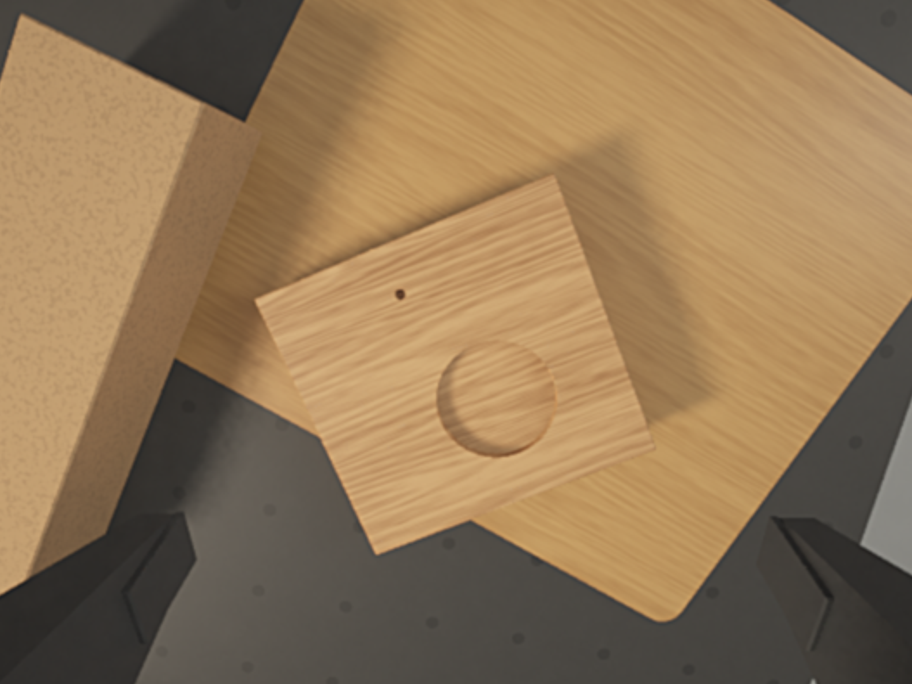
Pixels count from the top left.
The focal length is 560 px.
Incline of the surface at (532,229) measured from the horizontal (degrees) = 0
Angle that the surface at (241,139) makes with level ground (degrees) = 90
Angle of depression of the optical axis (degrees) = 80
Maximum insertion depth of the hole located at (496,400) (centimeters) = 0.5
